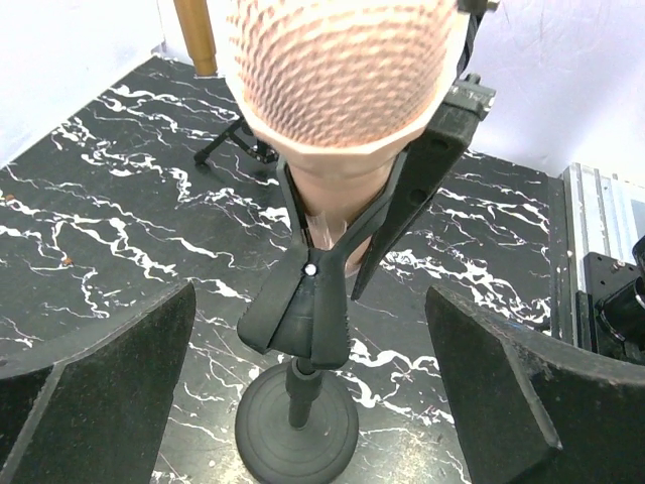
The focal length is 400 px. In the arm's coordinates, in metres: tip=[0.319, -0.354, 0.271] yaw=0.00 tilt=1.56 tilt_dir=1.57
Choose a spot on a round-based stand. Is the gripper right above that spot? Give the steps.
Round-based stand: pixel (280, 454)
Going straight down, the gripper lands at: (310, 293)
Gap right in the picture ≈ -0.002 m
Gap up in the picture ≈ -0.005 m
Picture right, in the arm's axes = (cos(yaw), sin(yaw)) = (cos(0.00), sin(0.00)) = (1.000, 0.000)
Picture up, in the arm's axes = (-sin(yaw), cos(yaw)) = (0.000, 1.000)
Move = gap right · picture right + gap up · picture up = -0.002 · (1.000, 0.000) + (-0.005) · (0.000, 1.000) = (-0.002, -0.005) m
Target = tip + move = (0.319, -0.354) + (-0.002, -0.005) = (0.317, -0.359) m
Length of the move = √((-0.002)² + (-0.005)²) = 0.005 m
Lined up (within 0.02 m)? 0.005 < 0.02, so yes
